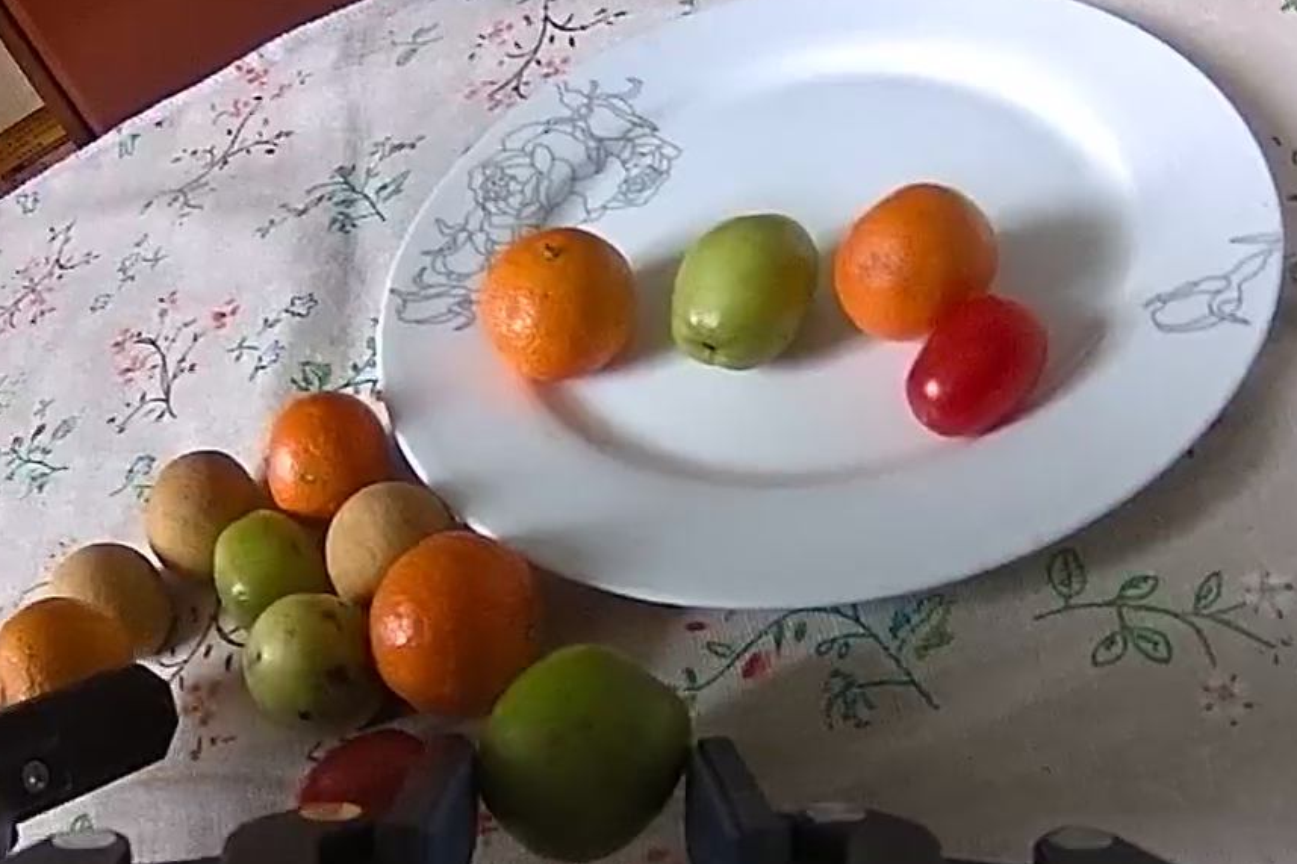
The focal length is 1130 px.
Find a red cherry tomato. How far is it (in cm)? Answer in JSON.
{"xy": [979, 365], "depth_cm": 19.1}
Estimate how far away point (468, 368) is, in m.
0.251
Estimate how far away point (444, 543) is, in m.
0.197
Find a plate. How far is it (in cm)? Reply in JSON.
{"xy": [684, 481], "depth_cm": 21.5}
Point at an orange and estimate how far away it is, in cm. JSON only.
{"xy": [920, 248], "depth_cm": 19.9}
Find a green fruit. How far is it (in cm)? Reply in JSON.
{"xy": [584, 748], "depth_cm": 14.0}
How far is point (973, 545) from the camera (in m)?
0.177
